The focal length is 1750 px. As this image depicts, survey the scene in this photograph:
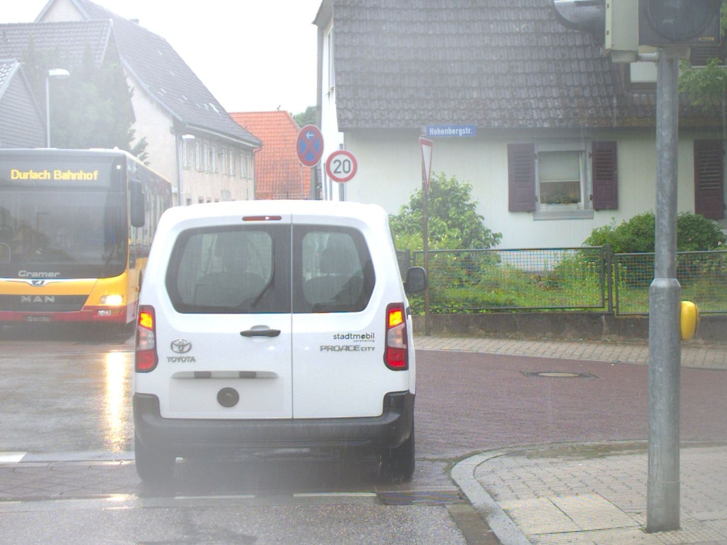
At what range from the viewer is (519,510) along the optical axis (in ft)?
32.7

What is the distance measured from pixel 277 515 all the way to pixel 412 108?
22829 mm

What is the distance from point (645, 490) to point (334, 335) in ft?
6.74

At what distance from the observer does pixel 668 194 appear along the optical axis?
3280cm

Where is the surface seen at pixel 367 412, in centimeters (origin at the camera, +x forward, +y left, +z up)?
(1053, -2, -84)

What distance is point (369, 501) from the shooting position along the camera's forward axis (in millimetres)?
10455

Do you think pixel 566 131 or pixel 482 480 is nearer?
pixel 482 480

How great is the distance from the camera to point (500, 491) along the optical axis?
10.9 m

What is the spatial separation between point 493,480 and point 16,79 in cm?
4175

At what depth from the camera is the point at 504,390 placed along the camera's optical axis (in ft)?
56.2

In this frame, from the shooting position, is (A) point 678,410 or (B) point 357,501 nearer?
(B) point 357,501

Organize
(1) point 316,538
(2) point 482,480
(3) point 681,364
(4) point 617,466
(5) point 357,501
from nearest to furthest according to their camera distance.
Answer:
(1) point 316,538 → (5) point 357,501 → (2) point 482,480 → (4) point 617,466 → (3) point 681,364

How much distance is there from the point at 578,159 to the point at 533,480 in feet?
73.0

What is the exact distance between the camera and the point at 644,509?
9.72 metres

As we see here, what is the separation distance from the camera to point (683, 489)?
1038 cm

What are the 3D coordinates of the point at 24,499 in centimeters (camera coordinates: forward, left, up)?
(1048, 204, -135)

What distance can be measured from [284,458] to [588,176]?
23.3 metres

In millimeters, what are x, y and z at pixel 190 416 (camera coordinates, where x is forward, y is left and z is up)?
(10527, 1044, -864)

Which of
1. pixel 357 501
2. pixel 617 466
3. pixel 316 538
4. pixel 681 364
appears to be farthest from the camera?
pixel 681 364

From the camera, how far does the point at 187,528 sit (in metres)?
10.4

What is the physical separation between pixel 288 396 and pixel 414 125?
72.0ft

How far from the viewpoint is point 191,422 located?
414 inches

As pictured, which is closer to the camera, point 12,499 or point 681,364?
point 12,499
